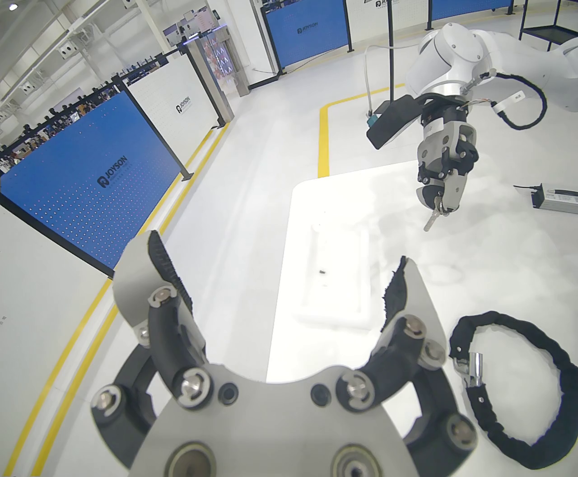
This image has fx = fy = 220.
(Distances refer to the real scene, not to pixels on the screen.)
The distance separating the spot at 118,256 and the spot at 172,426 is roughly 2.51 m.
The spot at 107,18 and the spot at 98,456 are 6.60 m apart.
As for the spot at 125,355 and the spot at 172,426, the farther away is the spot at 125,355.
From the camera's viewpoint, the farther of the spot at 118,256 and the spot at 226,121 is the spot at 226,121.
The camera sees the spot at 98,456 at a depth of 1.02 m.
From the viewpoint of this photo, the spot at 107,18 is 3.70 m away.
